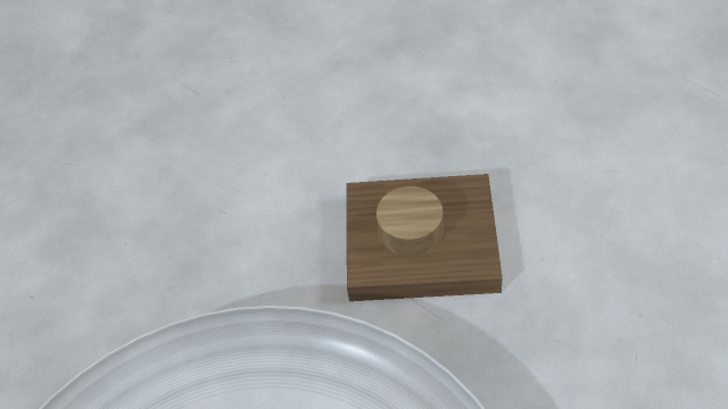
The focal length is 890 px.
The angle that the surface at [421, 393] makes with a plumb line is 57°.
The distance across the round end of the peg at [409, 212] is 36 mm.
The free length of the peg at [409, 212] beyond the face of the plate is 16 mm.
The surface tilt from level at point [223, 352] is 31°.
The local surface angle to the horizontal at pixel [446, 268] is 0°.
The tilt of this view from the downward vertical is 38°.
